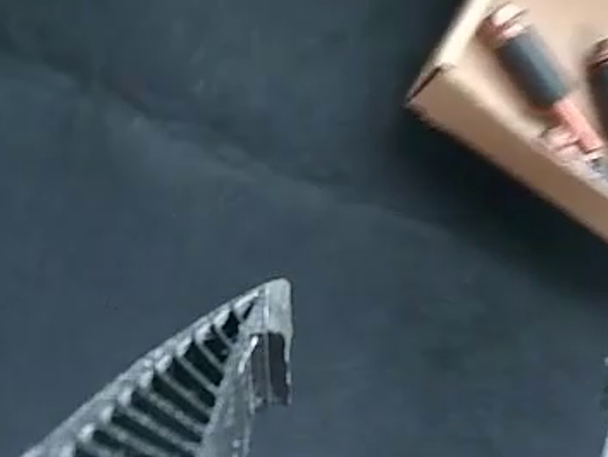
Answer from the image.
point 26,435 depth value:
27 cm.
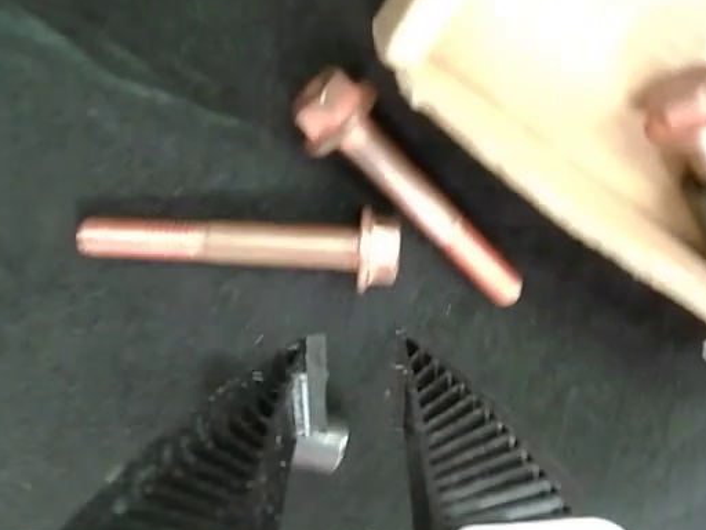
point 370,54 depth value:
13 cm.
